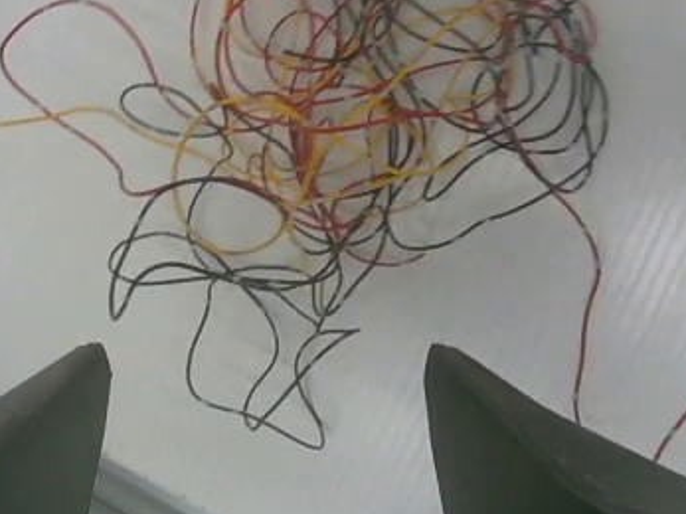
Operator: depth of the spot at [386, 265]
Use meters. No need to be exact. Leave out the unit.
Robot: 0.34
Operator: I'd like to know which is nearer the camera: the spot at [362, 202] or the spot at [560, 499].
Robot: spot at [560, 499]
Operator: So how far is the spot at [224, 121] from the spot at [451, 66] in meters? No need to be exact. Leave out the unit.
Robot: 0.10
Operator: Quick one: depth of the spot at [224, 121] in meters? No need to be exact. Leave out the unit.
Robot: 0.34
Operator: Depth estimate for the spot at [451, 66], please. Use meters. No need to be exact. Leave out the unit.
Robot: 0.32
